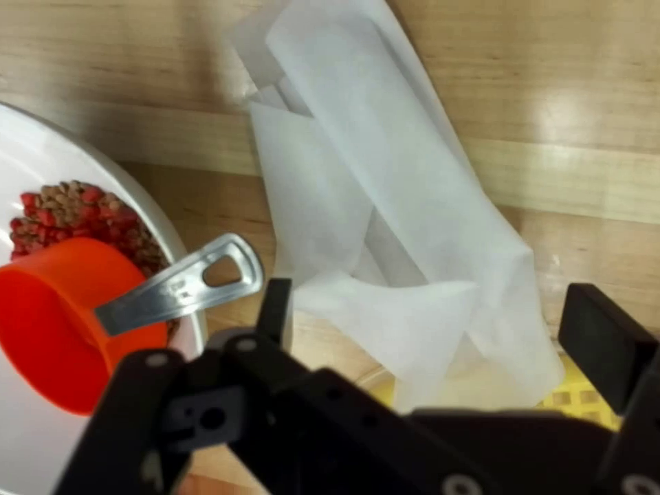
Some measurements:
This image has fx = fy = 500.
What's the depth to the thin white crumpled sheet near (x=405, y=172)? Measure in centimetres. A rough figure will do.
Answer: 21 cm.
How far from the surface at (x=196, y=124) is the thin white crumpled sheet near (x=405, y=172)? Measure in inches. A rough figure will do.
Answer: 4 in.
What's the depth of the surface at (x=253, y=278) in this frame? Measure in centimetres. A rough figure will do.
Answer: 16 cm.
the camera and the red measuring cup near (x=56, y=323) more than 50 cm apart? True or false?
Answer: False.
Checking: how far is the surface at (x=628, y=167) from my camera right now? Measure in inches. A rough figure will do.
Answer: 8 in.
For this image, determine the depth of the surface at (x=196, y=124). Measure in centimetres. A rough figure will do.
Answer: 23 cm.
